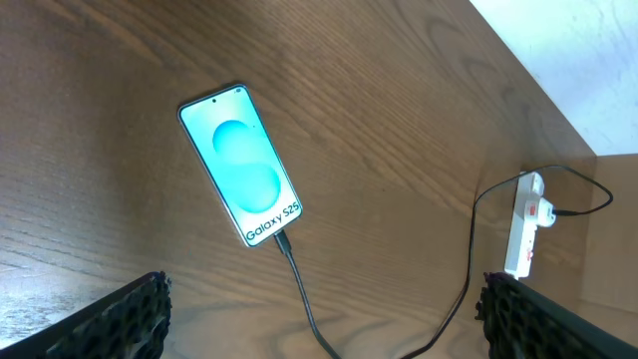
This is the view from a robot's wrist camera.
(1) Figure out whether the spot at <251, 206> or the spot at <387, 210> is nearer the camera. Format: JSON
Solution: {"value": "spot at <251, 206>"}
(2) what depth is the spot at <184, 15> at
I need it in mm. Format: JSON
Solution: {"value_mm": 285}
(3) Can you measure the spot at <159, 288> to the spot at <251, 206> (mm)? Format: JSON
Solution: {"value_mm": 231}
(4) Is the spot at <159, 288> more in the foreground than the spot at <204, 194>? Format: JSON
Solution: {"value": true}
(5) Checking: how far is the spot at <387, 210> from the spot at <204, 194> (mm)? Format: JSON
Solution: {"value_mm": 240}
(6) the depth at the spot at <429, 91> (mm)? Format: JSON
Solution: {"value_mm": 485}
